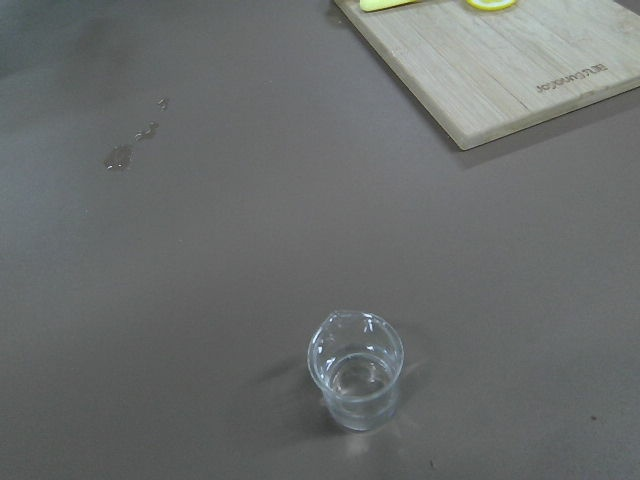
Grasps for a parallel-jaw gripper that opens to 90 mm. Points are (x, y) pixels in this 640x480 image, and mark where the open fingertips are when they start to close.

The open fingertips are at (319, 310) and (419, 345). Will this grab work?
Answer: No

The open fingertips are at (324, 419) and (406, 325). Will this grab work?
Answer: Yes

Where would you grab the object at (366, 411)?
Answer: [[296, 379], [422, 360]]

